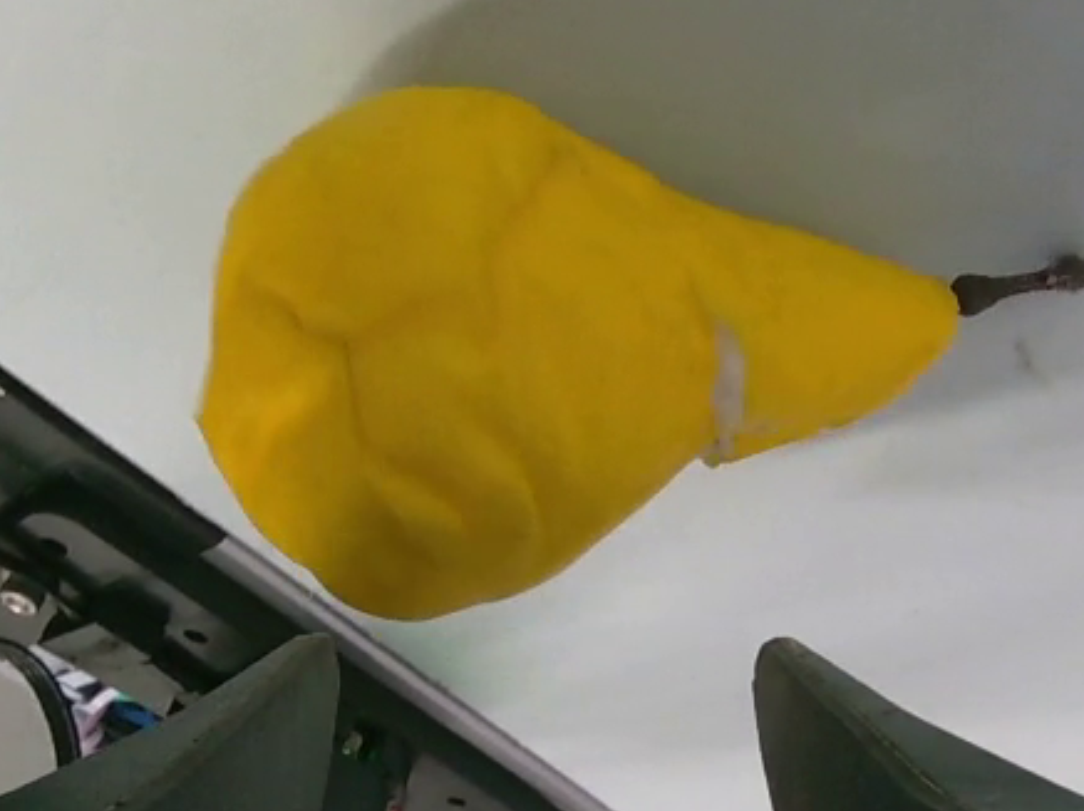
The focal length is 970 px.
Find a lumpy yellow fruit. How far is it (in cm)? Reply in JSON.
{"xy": [487, 333], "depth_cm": 10.9}
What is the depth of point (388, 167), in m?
0.109
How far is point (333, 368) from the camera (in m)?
0.111
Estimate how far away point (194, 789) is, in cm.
9.1
